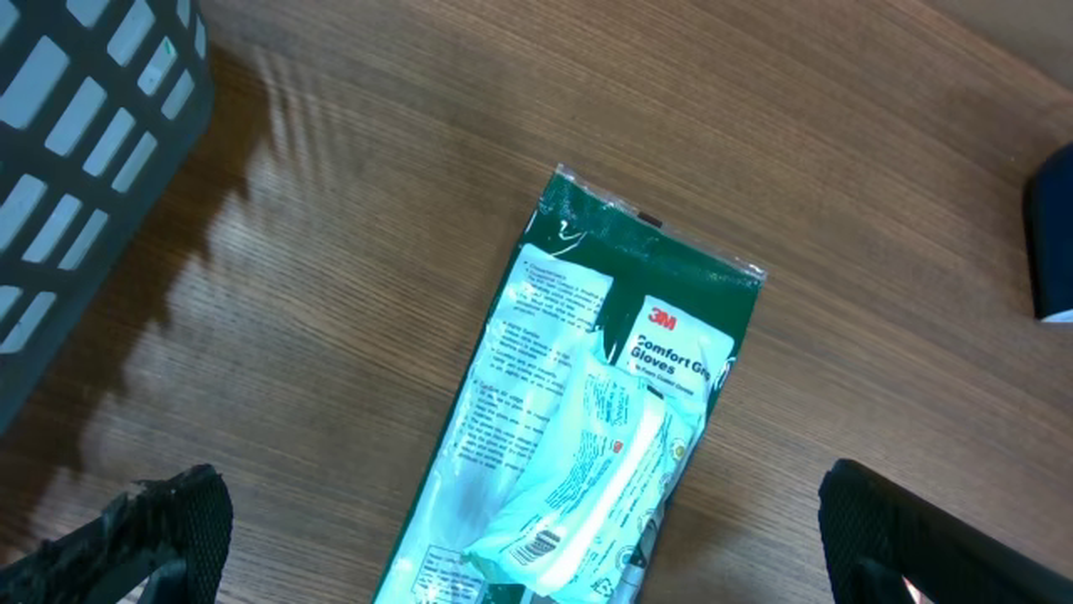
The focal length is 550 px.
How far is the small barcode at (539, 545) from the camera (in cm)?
25.7
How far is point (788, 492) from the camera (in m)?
0.314
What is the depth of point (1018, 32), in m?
0.381
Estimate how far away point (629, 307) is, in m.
0.293
